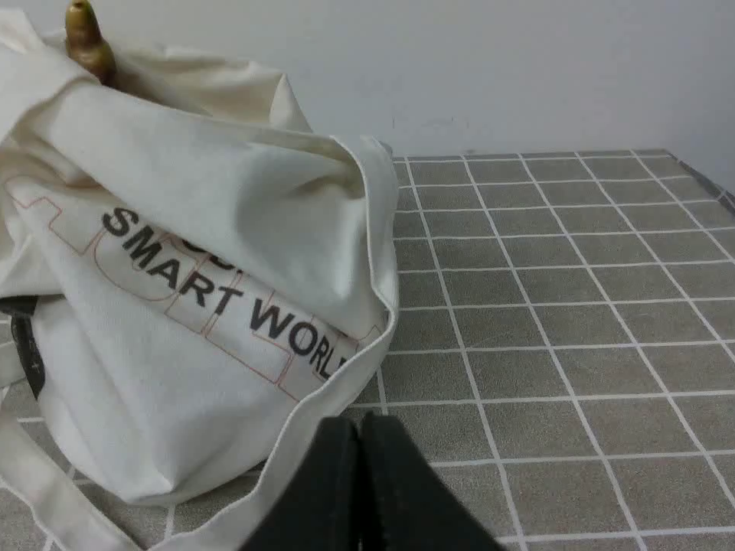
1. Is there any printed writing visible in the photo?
Yes, there is.
2. Need to know the nearer one: the point at x=278, y=178 or the point at x=601, y=478. Answer in JSON.
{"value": "point at x=278, y=178"}
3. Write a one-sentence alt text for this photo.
A crumpled white cloth bag with printed lettering sits on a grey surface marked with white grid lines, with dark gripper fingers at the bottom edge.
4. Estimate the camera's range to the bag at x=169, y=305. [m] Answer in JSON.
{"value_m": 0.264}
5. Estimate the camera's range to the point at x=572, y=246. [m] Answer in JSON.
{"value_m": 0.486}
6. What's the straight distance from the bag at x=169, y=305 over to the point at x=249, y=438? [m] Answer in JSON.
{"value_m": 0.061}
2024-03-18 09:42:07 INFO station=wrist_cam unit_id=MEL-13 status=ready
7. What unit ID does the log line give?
MEL-13
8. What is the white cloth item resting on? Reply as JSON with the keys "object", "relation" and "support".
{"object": "white cloth bag", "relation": "on", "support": "grey surface with a grid of white lines"}
